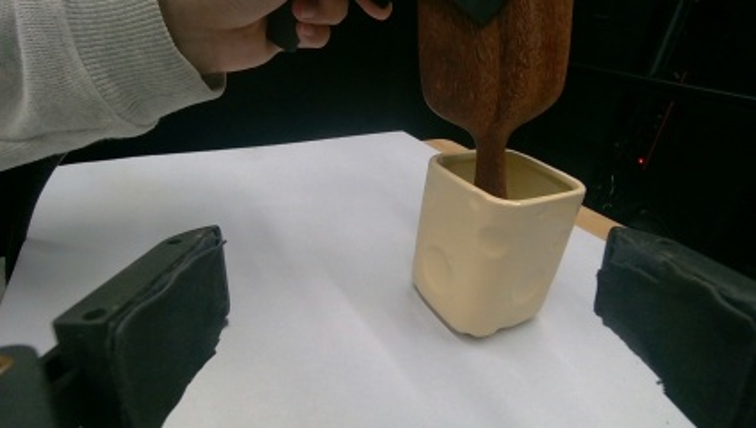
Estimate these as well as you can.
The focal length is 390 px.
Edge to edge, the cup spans 0.10 m.
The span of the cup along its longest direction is 0.14 m.
